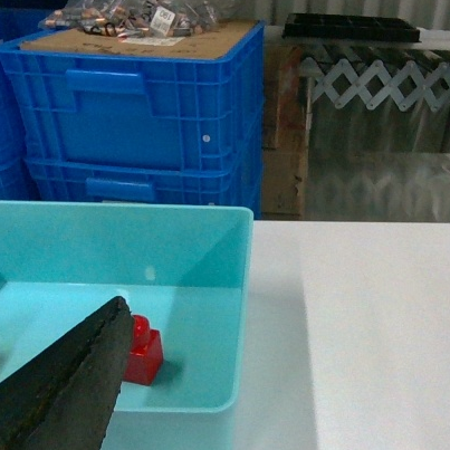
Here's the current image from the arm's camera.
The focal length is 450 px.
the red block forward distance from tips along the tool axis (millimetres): 181
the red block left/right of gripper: left
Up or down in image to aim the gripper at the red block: down
